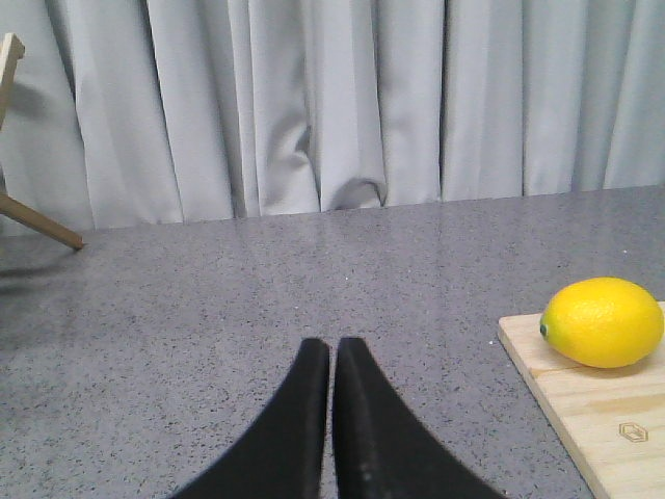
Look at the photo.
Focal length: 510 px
The axial distance from the jaws to the lemon is 21.2 cm.
With respect to the gripper tips, the lateral displacement of the lemon is 18.9 cm to the right.
